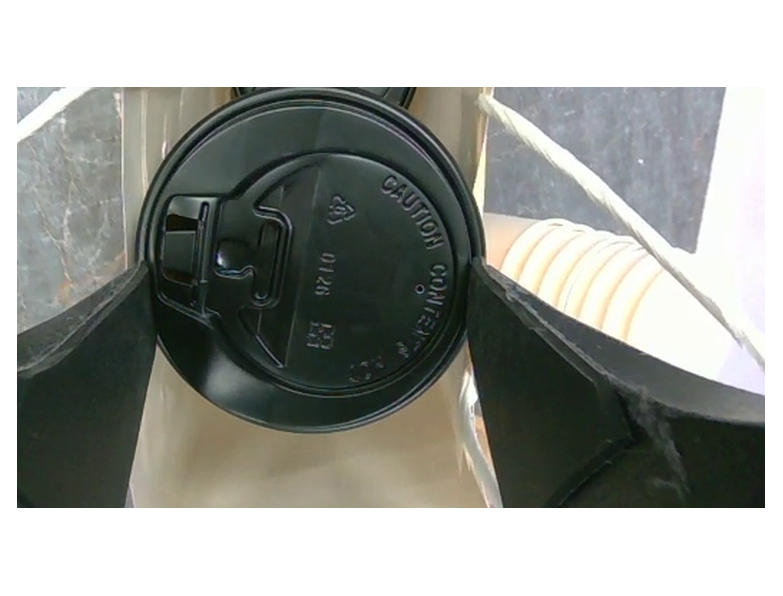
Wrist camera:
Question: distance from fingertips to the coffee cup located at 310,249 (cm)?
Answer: Roughly 0.8cm

